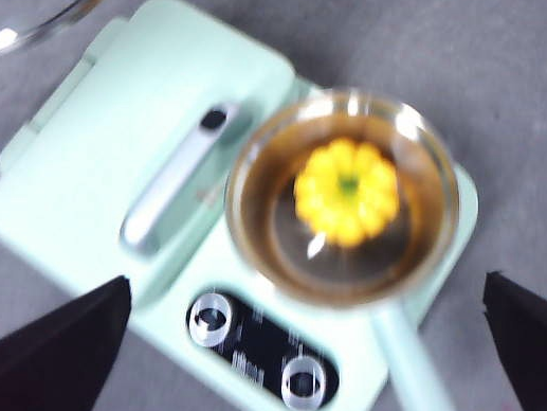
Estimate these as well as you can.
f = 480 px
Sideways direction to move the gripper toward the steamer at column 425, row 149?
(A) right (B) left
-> A
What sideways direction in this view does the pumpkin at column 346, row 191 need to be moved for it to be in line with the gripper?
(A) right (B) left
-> B
